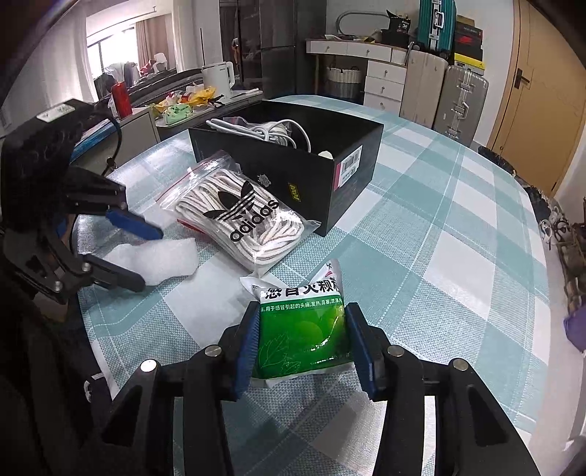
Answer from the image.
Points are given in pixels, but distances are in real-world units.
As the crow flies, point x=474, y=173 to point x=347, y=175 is 0.319 meters.
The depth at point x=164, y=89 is 1.159 meters.
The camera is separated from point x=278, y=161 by 0.161 meters.
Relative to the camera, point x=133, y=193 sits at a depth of 0.242 meters.
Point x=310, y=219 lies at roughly 0.187 meters from the camera.
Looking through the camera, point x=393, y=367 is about 0.069 meters away.
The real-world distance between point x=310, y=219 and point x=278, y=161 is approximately 0.055 meters.
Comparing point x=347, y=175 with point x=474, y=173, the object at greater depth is point x=474, y=173.
